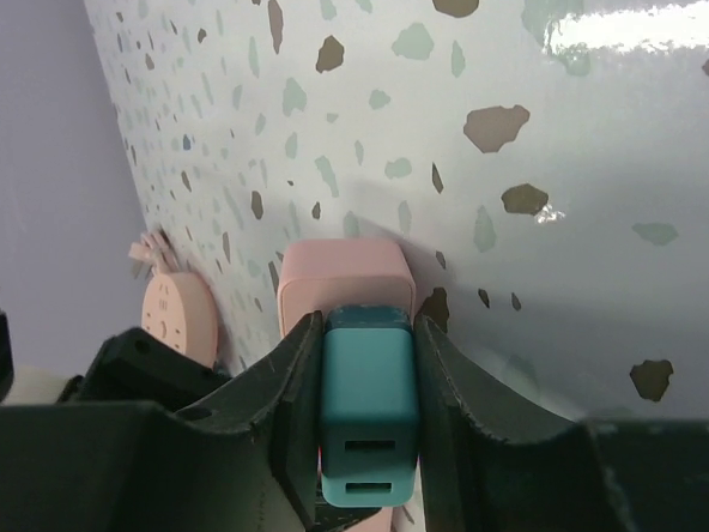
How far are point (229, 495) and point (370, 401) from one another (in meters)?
0.065

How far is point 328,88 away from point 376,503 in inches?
5.55

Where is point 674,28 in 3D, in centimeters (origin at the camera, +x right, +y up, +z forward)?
(5.8, 4.3, 8.2)

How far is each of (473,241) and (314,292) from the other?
5.1 cm

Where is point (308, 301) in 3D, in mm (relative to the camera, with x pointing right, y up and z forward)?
(-14, -11, 149)

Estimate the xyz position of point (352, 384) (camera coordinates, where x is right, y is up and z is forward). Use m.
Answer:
(0.000, -0.030, 0.120)

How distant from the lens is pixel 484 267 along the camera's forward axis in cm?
13.9

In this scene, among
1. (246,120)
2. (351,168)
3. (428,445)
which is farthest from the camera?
(246,120)

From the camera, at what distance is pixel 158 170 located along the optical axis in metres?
0.433

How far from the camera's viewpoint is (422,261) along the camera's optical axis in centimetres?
16.2

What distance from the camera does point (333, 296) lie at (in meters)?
0.148

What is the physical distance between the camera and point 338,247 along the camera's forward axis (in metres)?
0.161

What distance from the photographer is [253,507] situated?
6.3cm

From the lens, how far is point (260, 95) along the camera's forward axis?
223 mm

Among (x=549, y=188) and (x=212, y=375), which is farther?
(x=212, y=375)

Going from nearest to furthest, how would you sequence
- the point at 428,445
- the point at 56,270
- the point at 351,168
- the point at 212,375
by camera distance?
1. the point at 428,445
2. the point at 351,168
3. the point at 212,375
4. the point at 56,270

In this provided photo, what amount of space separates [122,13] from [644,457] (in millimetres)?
445

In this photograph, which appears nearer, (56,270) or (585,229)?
(585,229)

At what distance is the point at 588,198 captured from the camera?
0.106m

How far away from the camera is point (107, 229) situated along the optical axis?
0.585m

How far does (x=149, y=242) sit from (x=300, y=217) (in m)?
0.322

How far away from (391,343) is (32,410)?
0.101m

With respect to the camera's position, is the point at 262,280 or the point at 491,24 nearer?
the point at 491,24
